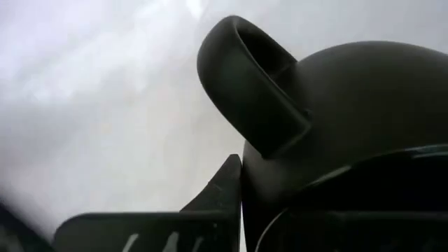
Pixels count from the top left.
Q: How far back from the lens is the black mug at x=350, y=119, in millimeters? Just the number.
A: 65
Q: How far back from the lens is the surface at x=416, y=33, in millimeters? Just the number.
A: 208
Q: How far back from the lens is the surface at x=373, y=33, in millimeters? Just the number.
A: 206
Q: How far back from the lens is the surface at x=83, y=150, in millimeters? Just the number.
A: 232
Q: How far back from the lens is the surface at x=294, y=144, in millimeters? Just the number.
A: 70
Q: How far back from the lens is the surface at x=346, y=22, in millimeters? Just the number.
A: 201
